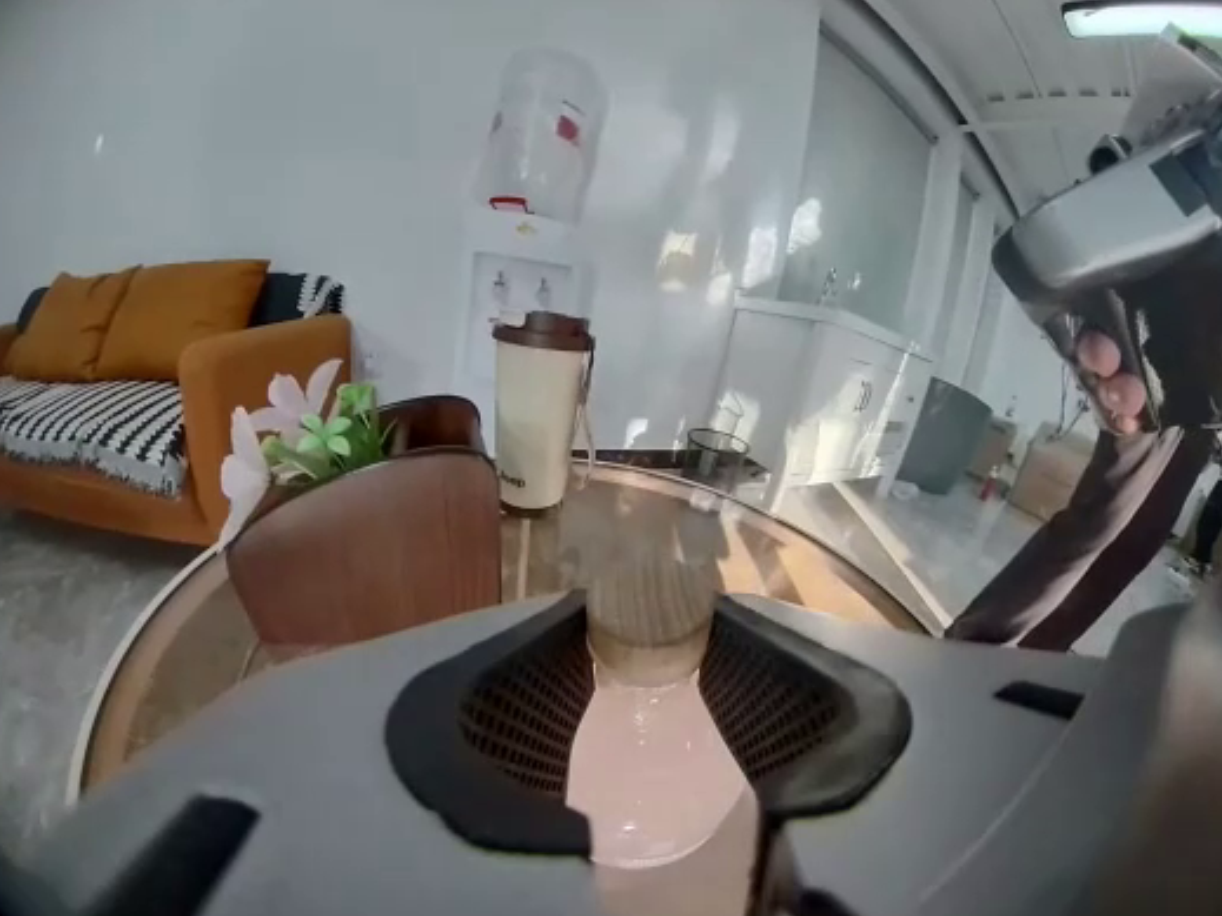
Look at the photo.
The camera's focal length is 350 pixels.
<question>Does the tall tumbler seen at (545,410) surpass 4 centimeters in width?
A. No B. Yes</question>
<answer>B.</answer>
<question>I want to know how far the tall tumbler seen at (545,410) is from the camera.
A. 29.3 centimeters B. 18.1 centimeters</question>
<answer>A.</answer>
